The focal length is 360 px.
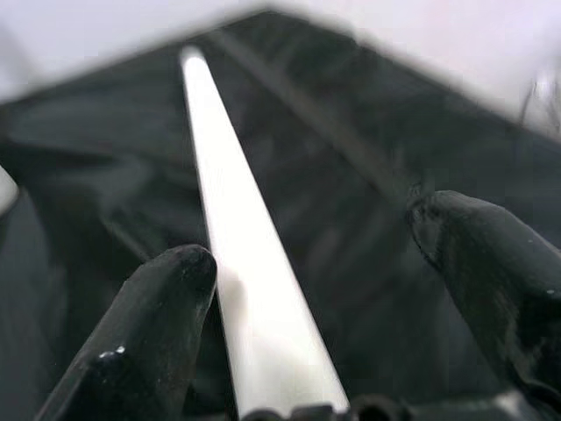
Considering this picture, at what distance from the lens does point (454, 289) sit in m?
0.082

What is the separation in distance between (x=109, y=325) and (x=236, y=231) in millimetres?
75

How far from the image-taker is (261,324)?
0.363 ft

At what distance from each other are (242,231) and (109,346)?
79 millimetres

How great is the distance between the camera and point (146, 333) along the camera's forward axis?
0.063m

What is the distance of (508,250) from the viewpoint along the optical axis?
6.6 centimetres

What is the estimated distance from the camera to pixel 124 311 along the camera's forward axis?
6.5 centimetres

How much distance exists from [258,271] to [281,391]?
4.0 cm

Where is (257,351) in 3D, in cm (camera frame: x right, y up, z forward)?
(-0.7, -4.3, 10.5)

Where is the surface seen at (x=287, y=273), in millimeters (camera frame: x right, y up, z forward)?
(3, -24, 127)

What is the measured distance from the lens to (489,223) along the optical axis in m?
0.073

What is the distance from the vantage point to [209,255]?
9.8 cm

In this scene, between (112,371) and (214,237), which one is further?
(214,237)

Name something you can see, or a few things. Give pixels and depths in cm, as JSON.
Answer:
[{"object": "loose leg", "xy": [237, 264], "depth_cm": 12.5}]

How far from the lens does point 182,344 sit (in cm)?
7.4

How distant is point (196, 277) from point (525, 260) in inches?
2.69

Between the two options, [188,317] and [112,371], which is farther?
[188,317]
